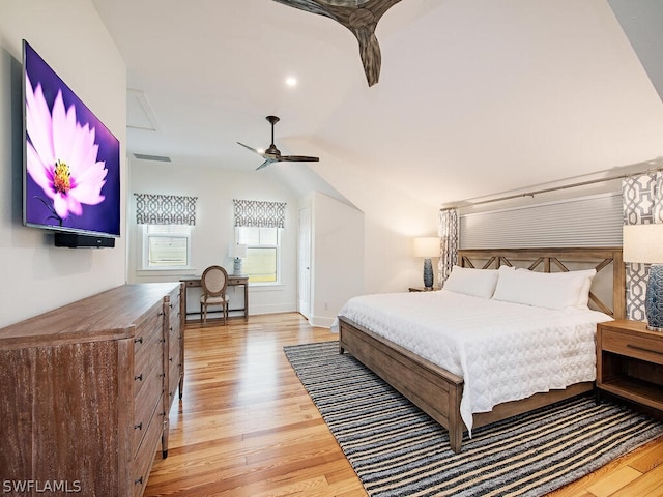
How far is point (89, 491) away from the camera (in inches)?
39.0

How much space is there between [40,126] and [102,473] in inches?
52.8

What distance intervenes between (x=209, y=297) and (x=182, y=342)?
2.57 meters

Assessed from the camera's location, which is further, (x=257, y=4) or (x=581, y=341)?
(x=581, y=341)

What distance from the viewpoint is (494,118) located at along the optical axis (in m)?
2.64

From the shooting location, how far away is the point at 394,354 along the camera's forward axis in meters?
2.47

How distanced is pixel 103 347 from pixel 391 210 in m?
4.38

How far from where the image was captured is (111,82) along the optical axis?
2199 mm

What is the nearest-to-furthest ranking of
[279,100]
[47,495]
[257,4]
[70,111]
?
[47,495]
[70,111]
[257,4]
[279,100]

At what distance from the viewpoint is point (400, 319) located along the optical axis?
253 cm

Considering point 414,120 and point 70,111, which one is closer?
point 70,111

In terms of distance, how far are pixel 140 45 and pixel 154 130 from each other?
5.86ft

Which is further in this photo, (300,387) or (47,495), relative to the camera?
(300,387)

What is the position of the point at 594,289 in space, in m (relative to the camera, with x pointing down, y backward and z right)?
(0.41, -3.00, 2.66)

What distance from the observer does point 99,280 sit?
204 centimetres

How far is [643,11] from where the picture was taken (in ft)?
4.00

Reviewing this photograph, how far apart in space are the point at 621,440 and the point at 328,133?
3.81 m

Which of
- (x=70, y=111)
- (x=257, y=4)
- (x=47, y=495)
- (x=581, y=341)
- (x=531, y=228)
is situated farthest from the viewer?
(x=531, y=228)

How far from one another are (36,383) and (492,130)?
136 inches

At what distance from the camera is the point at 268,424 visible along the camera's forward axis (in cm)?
217

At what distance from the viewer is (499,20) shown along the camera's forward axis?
6.01 ft

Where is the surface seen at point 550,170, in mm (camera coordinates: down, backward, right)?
(-814, -3088, 2282)

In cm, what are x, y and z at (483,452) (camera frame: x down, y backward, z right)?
(127, -184, 94)
